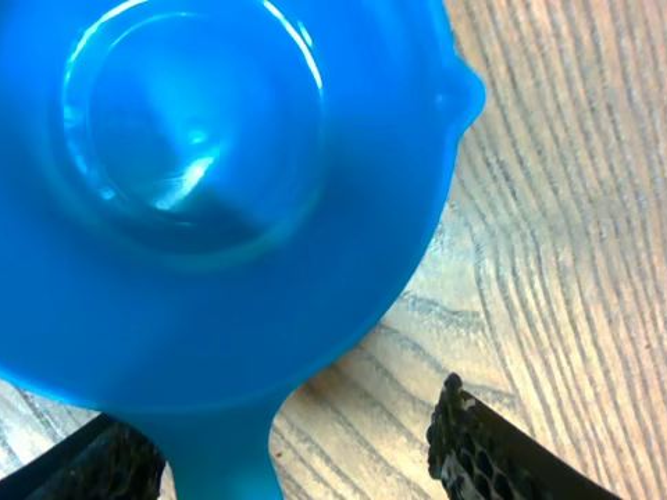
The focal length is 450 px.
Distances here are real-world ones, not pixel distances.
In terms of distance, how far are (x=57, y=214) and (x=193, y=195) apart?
0.030 m

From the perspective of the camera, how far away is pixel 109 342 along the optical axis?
0.078 metres

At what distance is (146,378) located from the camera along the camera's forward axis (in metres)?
0.074

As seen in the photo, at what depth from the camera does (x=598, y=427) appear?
15.2 centimetres

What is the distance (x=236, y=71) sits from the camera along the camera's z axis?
10.3 centimetres

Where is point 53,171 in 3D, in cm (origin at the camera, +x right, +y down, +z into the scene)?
(-6.2, -1.7, 9.6)

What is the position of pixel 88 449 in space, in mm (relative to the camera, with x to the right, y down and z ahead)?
(-36, 29, 64)

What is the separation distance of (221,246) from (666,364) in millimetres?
146

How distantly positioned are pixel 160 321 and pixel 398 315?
0.067m

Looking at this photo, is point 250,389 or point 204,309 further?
point 204,309

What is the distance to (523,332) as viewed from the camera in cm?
13.7

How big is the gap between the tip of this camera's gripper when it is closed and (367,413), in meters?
0.047

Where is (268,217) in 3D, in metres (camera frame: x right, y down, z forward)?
(-0.016, -0.008, 0.109)

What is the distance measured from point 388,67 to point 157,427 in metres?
0.072

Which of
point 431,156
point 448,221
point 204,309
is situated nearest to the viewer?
point 431,156

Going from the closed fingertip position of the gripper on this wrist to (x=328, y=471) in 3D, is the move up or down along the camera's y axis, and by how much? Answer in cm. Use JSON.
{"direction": "down", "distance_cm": 3.5}

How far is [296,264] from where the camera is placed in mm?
96

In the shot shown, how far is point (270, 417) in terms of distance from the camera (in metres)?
0.076

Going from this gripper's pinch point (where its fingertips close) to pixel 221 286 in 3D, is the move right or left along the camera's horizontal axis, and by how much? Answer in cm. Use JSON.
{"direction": "left", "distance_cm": 1.9}

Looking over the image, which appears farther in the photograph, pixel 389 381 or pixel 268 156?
pixel 389 381

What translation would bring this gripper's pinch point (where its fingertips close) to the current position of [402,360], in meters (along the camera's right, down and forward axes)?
(0.026, -0.002, 0.038)

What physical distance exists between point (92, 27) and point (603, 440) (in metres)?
0.191

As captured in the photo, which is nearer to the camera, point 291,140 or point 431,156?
point 431,156

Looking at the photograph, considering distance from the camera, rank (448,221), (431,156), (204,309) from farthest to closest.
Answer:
(448,221) → (204,309) → (431,156)

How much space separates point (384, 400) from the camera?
0.446 ft

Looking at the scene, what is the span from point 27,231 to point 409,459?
0.124 meters

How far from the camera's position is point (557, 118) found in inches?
4.78
